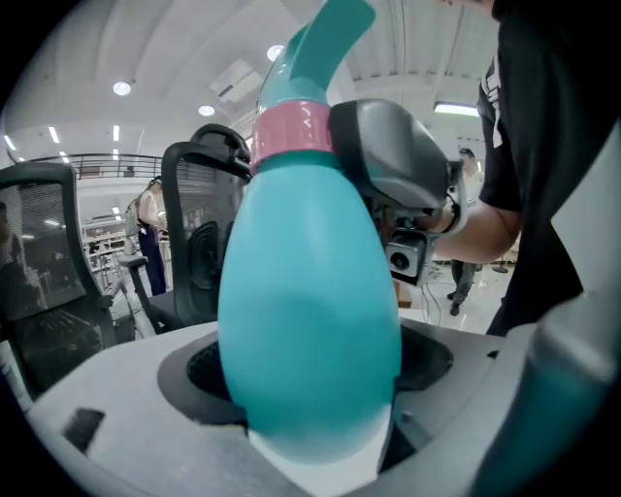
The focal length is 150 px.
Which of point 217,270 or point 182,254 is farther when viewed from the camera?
point 217,270

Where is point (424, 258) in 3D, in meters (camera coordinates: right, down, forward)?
(0.098, 0.010, 0.108)

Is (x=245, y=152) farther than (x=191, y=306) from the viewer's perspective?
Yes

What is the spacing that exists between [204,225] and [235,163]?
247 millimetres

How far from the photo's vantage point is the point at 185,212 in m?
0.358

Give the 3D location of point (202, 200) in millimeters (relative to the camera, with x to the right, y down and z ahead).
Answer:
(-361, -156, 411)

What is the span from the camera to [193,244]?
1.371 feet

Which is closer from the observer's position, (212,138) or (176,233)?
(176,233)

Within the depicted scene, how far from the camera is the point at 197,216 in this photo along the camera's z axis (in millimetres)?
410

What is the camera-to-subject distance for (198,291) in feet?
1.448

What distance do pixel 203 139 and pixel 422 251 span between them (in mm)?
665

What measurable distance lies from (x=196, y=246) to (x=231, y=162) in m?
0.316

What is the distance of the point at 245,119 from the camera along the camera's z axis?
3.624m

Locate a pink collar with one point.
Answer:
[291,132]

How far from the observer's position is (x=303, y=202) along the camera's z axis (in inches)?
2.45

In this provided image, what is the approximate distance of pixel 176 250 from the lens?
1.167 ft

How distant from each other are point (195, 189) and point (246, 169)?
0.215m

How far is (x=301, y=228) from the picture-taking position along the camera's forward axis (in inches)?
2.38
